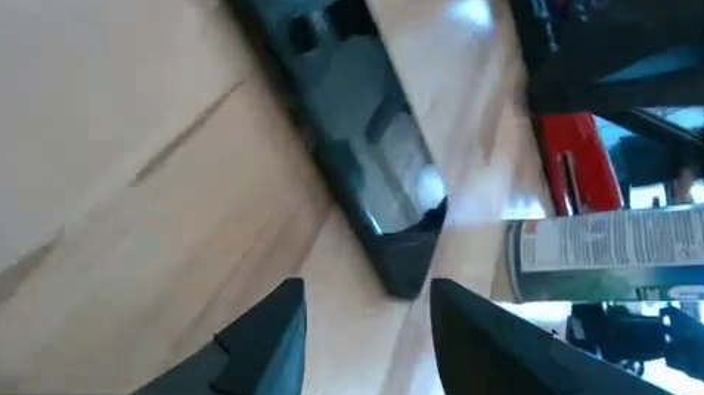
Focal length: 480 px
How far does the phone located at column 340, row 114 lie from the point of view of this shot (millimetres)? Tell me briefly.
Answer: The camera is 163mm from the phone located at column 340, row 114.
How far apart, point to point, are the phone located at column 340, row 114 and the point at column 264, row 273 (millimetres)? Tell me briefly.
Answer: My estimate is 63mm.
the camera and the point at column 411, row 14 less than 100mm apart?
Answer: no
How much distance separates the camera from the point at column 222, row 167 (millimetres)? Tell me briefly.
Answer: Around 121mm.
How much distance separates the camera from the point at column 627, row 380 (millimetres)? Tell me briefly.
Answer: Roughly 64mm from the viewpoint.
Find the depth of the point at column 70, row 105. Answer in millimetres. Tell me briefly.
Answer: Around 89mm.
